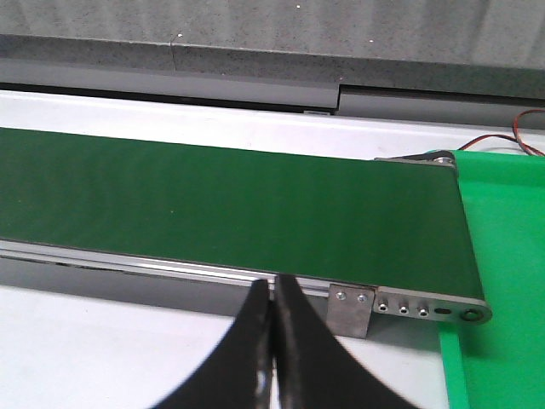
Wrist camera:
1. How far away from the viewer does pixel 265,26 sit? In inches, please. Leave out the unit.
21.3
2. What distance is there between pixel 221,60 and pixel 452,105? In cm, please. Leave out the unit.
28.5
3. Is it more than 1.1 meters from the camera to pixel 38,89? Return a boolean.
false
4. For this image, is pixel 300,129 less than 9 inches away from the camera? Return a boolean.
false
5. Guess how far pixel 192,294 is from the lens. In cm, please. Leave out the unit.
34.2
